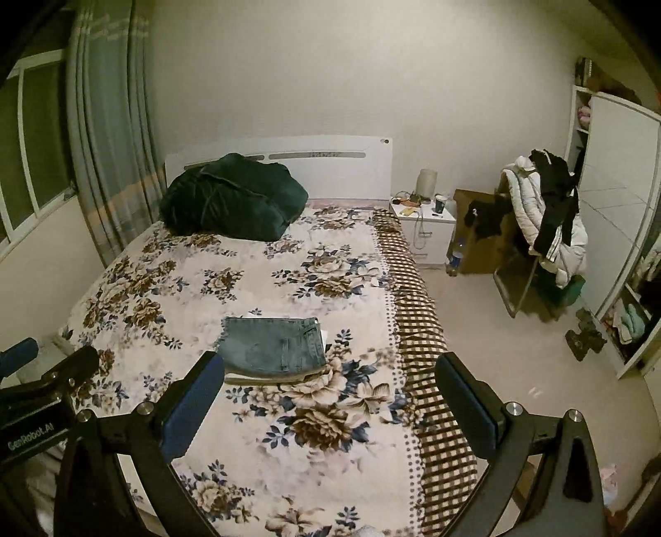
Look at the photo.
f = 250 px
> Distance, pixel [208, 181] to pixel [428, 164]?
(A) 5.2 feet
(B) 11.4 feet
(A)
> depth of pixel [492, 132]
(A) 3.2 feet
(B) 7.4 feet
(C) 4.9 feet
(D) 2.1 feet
(C)
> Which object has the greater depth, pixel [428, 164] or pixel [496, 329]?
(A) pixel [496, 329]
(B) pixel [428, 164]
(B)
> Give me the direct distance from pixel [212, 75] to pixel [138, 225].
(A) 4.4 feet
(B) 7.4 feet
(A)
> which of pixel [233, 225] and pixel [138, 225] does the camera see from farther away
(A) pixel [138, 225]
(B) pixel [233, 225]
(A)
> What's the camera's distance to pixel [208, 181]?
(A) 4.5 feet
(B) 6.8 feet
(A)
